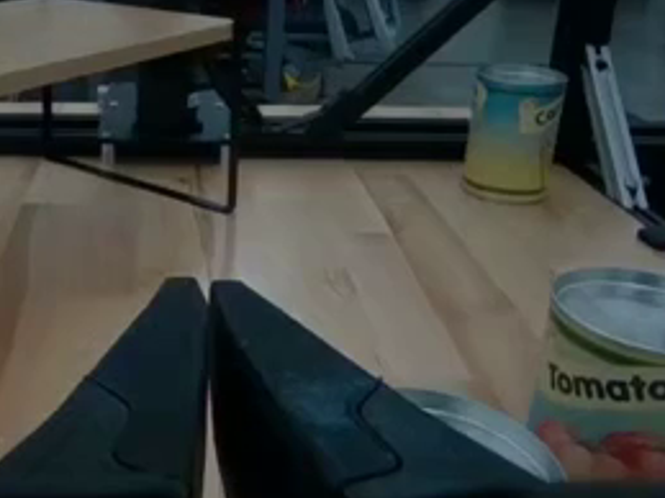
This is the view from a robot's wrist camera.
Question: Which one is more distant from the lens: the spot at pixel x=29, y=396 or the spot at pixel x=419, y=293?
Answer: the spot at pixel x=419, y=293

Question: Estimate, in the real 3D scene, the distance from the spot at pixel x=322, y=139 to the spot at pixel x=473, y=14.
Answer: ~0.167 meters

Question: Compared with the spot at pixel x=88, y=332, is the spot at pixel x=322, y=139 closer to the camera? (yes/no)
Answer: no

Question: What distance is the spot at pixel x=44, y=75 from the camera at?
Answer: ~0.429 meters

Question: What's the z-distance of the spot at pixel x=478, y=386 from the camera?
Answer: ~0.459 meters

